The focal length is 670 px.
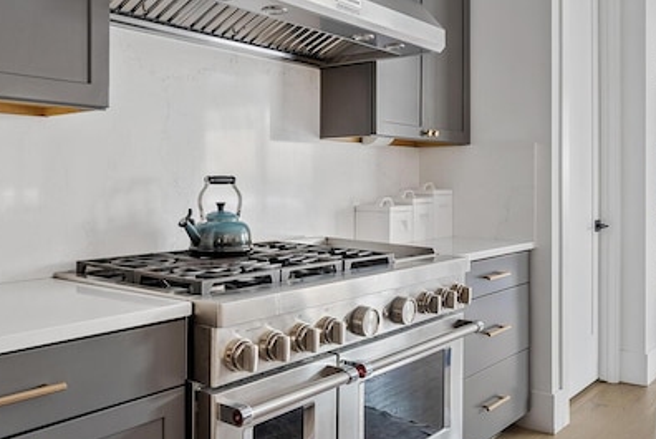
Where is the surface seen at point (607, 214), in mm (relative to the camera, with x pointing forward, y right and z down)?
(3913, 1629, -33)

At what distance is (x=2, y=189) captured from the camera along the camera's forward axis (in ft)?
5.94

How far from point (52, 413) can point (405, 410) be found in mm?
1207

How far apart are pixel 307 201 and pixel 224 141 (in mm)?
527

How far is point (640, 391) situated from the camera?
3.74 metres

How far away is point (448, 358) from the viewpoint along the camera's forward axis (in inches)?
92.8

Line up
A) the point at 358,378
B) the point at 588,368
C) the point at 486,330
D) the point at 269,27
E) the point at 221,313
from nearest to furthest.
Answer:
the point at 221,313, the point at 358,378, the point at 269,27, the point at 486,330, the point at 588,368

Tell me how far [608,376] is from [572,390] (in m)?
0.47

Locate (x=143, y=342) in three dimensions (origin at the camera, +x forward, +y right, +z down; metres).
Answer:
(1.43, -0.39, 0.26)

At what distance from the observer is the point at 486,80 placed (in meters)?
3.23

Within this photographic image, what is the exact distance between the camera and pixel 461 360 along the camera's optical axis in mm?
2425

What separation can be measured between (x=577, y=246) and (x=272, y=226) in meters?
1.81

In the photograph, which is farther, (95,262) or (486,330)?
(486,330)

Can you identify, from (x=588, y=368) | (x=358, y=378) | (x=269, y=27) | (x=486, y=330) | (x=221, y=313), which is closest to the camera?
(x=221, y=313)

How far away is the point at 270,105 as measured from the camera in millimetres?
2619

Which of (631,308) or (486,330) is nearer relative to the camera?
(486,330)

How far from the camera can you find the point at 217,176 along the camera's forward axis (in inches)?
89.8

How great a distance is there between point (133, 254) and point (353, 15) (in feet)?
3.38

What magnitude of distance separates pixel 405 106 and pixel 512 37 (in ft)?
2.40

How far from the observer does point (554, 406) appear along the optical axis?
3.10 meters

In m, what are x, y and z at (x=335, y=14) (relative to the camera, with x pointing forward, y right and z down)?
(1.96, 0.02, -0.62)

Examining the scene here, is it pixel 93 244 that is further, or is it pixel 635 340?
pixel 635 340

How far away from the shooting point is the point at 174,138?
7.38ft
